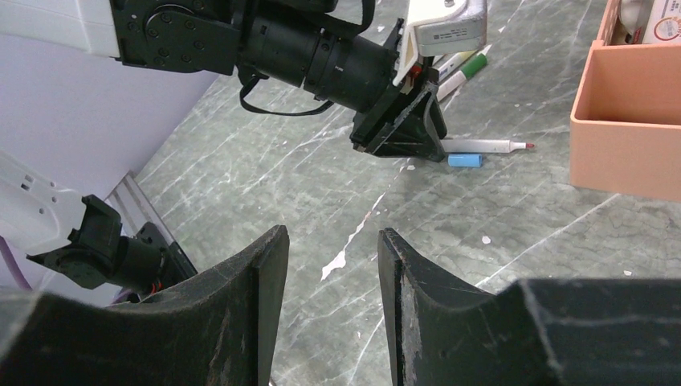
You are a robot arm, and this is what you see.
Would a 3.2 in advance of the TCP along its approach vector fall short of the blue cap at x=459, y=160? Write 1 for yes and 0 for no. 1
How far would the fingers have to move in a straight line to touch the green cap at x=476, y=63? 12.8 in
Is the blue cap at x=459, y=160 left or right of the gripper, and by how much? right: 4.6 in
